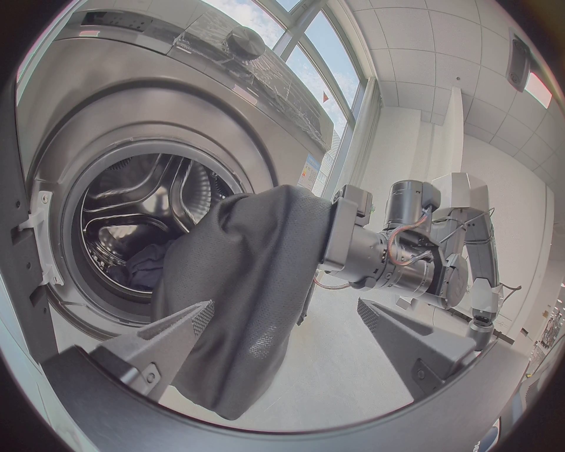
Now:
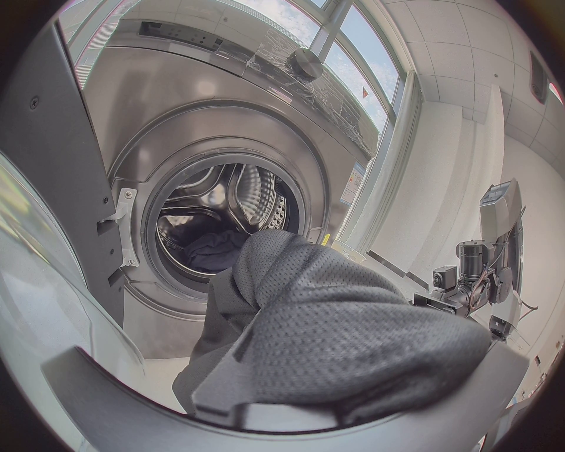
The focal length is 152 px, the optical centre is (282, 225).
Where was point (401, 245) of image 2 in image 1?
hidden
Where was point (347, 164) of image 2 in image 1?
[298, 158]
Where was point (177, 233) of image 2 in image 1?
[121, 246]
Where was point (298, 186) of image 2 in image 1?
[237, 181]
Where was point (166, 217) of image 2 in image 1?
[107, 228]
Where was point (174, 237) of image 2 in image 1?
[118, 251]
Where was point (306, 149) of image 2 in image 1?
[246, 137]
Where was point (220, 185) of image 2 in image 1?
[162, 188]
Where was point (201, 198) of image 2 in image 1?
[142, 204]
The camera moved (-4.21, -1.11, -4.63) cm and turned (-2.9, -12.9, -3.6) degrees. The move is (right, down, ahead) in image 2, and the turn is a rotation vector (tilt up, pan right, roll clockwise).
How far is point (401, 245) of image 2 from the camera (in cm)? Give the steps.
Match in image 1: hidden, so can't triangulate
Depth ~ 185.1 cm
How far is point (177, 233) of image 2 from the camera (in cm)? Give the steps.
Match in image 1: (121, 246)
Lens distortion: too large to triangulate
Depth ~ 47.8 cm
